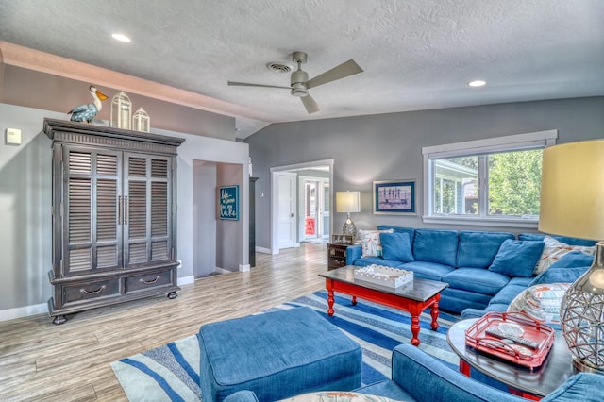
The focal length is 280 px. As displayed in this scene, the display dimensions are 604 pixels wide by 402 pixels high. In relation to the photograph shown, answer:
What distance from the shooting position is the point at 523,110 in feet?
11.8

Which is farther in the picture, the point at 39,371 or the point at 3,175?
the point at 3,175

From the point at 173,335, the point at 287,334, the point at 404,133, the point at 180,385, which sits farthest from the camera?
the point at 404,133

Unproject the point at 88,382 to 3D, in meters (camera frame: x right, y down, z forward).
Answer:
(-1.54, 1.31, 2.06)

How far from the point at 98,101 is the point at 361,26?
300cm

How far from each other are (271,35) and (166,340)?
2888 millimetres

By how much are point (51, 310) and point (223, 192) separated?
3.04 meters

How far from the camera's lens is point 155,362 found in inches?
89.5

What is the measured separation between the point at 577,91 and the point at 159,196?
4932mm

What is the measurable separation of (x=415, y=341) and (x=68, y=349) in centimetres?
305

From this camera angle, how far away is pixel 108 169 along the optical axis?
3.26 meters

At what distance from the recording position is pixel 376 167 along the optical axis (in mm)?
5016

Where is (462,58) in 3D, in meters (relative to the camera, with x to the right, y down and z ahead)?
(1.42, -1.26, 2.52)

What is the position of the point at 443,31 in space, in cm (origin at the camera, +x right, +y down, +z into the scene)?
(107, -128, 215)

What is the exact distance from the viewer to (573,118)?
10.8 feet

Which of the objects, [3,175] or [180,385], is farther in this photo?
[3,175]

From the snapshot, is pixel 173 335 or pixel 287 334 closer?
pixel 287 334

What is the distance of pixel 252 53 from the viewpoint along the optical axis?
2.74m

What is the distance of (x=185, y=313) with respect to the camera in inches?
129

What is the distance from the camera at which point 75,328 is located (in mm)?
2896

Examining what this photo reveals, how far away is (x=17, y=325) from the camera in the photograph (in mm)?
2994

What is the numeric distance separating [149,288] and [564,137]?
210 inches

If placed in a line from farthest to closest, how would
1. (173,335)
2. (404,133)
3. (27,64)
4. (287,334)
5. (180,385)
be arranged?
(404,133) > (27,64) > (173,335) > (180,385) > (287,334)
